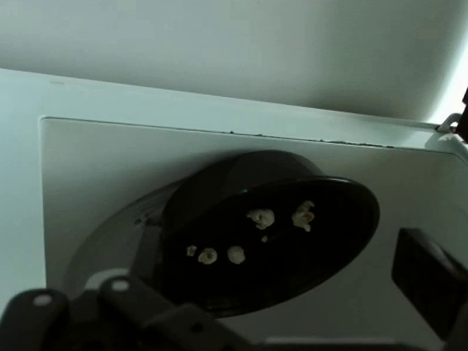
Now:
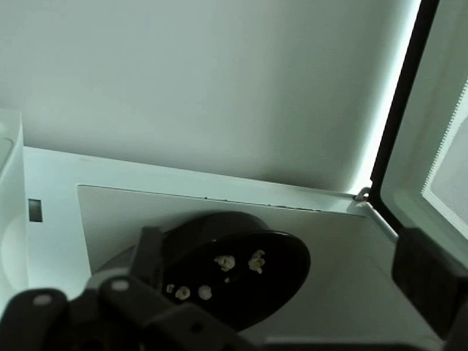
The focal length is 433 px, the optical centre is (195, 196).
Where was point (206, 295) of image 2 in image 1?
[238, 258]
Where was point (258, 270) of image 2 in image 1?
[306, 227]
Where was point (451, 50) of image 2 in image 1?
out of view
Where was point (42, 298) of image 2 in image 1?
on the gripper
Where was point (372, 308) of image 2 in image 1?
hidden
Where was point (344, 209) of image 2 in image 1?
[423, 144]
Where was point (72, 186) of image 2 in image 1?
[33, 119]
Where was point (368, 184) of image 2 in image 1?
[459, 108]
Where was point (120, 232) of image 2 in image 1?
[116, 182]
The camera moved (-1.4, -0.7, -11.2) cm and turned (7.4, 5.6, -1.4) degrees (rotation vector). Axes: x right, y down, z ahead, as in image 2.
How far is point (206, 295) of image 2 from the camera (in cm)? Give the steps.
In image 1: (238, 258)
Lens distortion: small
With the camera's turn undone = (238, 258) rotated by (-7.4, -5.6, 1.4) degrees = (194, 317)
Disparity in y = 317 - 295 = 22 px
Pixels from centre = 317 - 196 = 121 px
Depth = (focal length * move down - pixels from centre * move ahead) / disparity = (433 * (-0.7) - 121 * (-11.2)) / 22 = (-303.1 - (-1355.2)) / 22 = 1052.1 / 22 = 47.8 cm
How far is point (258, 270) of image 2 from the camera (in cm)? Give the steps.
In image 1: (306, 227)
Lens distortion: small
With the camera's turn undone = (306, 227) rotated by (-7.4, -5.6, 1.4) degrees = (262, 285)
Disparity in y = 285 - 270 = 15 px
Pixels from centre = 285 - 196 = 89 px
Depth = (focal length * move down - pixels from centre * move ahead) / disparity = (433 * (-0.7) - 89 * (-11.2)) / 15 = (-303.1 - (-996.8)) / 15 = 693.7 / 15 = 46.2 cm
